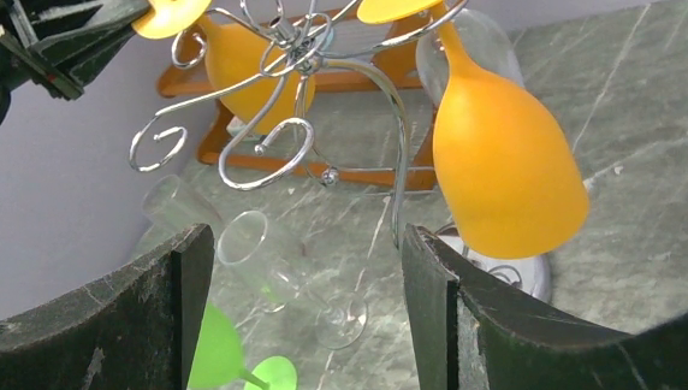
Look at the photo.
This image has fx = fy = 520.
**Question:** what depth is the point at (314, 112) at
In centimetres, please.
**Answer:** 88.0 centimetres

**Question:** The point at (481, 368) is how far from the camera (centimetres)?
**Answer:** 7.5 centimetres

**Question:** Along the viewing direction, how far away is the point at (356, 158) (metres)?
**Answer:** 0.748 metres

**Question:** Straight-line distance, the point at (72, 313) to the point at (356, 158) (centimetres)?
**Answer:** 67.3 centimetres

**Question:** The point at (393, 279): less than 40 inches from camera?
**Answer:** Yes

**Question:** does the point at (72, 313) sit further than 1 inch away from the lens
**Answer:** Yes

